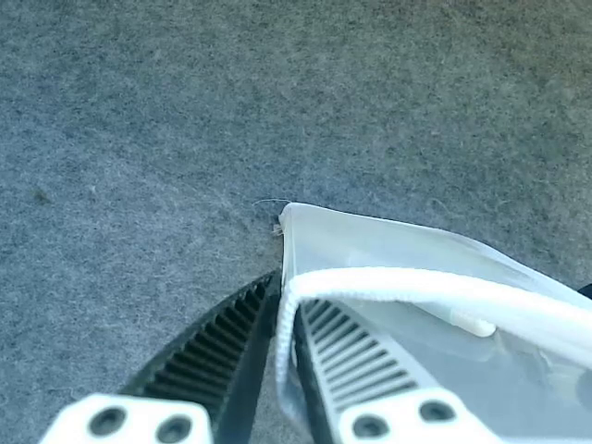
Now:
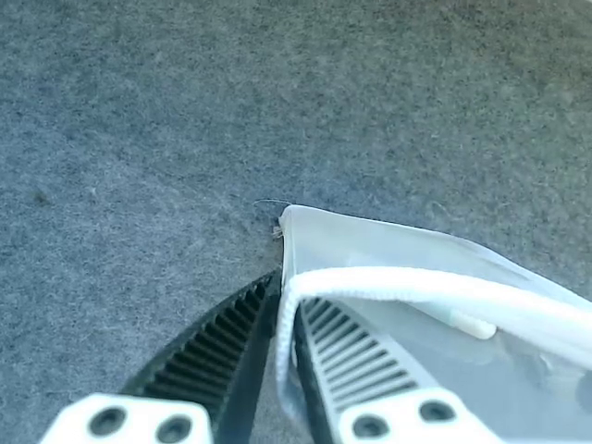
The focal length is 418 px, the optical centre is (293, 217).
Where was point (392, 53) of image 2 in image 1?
[392, 50]
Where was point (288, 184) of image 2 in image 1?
[287, 182]
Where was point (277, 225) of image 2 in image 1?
[277, 223]
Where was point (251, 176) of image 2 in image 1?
[250, 174]
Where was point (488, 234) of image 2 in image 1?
[489, 231]
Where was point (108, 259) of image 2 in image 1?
[108, 257]
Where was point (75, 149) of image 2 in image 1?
[74, 147]
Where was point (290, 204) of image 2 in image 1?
[290, 202]
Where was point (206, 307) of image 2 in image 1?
[207, 305]
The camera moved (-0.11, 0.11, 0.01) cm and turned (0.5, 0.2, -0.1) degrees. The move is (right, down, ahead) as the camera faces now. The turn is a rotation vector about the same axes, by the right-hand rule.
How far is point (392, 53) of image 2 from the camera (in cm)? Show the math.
In image 1: (392, 50)
Lens distortion: small
Without the rotation = (392, 50) rotated by (-0.5, -0.2, 0.1) degrees = (390, 55)
Disparity in x = 390 - 392 = -2 px, too small to triangulate
Depth ≈ 34.4 cm
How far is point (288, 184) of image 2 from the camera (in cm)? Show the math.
In image 1: (287, 182)
Lens distortion: small
Without the rotation = (287, 182) rotated by (-0.5, -0.2, 0.1) degrees = (286, 186)
Disparity in x = 286 - 288 = -2 px, too small to triangulate
Depth ≈ 30.7 cm
